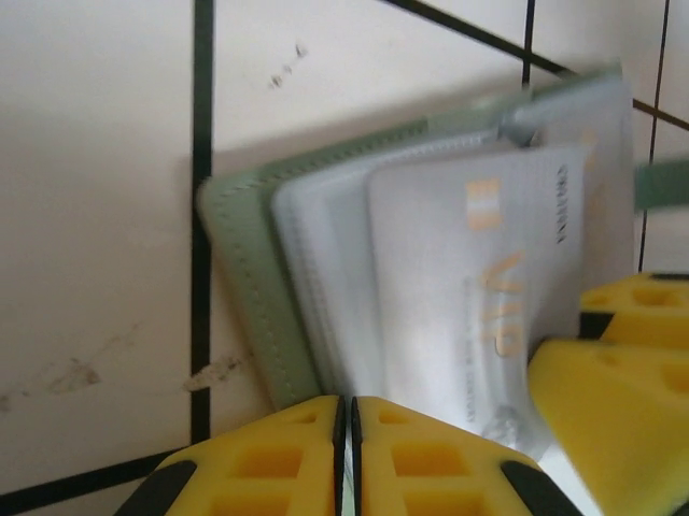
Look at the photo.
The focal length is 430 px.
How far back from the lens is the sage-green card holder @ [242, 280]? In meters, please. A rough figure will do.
0.08
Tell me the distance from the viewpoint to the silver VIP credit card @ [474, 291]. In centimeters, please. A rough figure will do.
10
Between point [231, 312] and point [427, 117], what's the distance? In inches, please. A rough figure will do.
3
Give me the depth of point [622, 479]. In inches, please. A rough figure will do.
3
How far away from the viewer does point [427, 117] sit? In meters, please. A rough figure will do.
0.11
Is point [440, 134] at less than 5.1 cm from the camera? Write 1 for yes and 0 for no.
0
